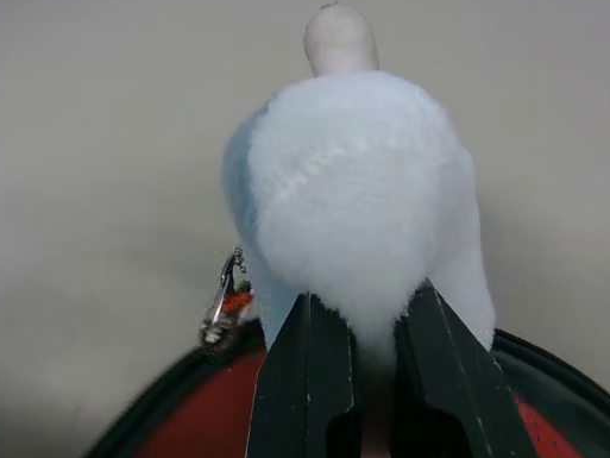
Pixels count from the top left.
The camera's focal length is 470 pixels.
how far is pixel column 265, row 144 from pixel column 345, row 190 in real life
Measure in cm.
It comes to 1.7 cm.
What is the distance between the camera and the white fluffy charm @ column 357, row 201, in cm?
The camera is 7.1 cm from the white fluffy charm @ column 357, row 201.
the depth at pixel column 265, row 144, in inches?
That's 3.1 in.
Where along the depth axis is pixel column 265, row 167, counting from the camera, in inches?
Estimated at 3.0 in.
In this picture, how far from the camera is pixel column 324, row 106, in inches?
Its depth is about 3.1 in.
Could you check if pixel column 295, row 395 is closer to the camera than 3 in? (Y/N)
Y
